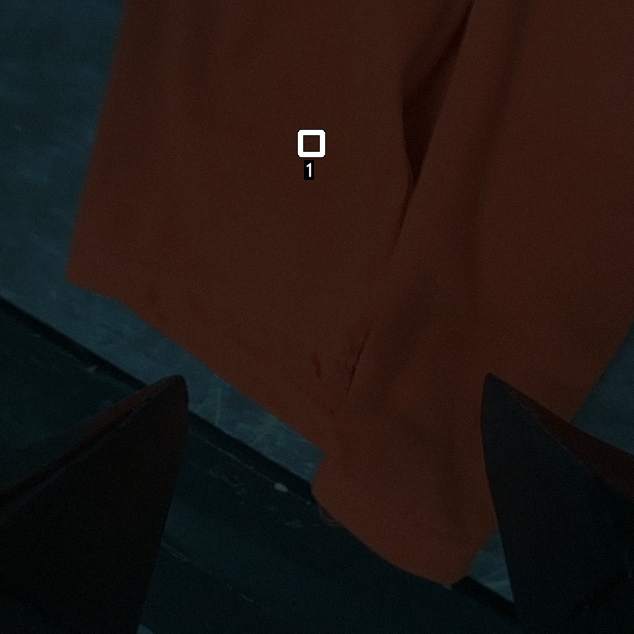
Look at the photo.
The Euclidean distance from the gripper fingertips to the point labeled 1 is 4.1 in.
